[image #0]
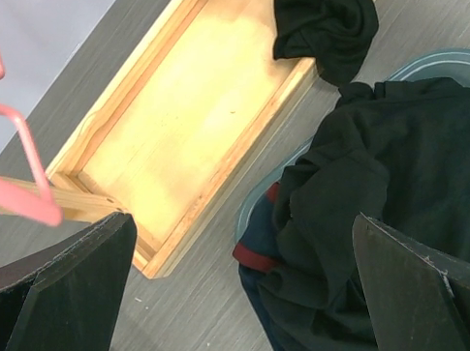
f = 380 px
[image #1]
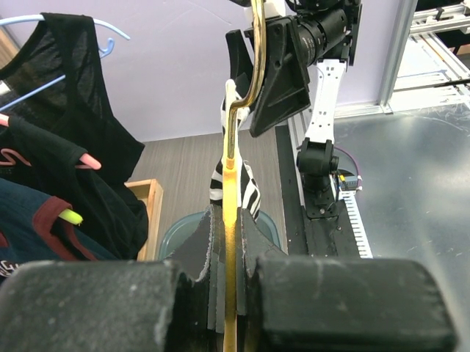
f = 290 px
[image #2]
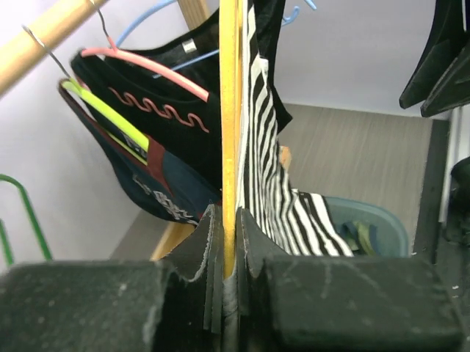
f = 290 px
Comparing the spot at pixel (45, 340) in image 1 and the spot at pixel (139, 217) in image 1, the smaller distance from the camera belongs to the spot at pixel (45, 340) in image 1.
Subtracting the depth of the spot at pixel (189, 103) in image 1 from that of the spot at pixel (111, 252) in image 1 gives -16 inches.
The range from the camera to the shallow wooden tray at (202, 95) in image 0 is 22 inches.
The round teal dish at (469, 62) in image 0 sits 15 inches from the camera.
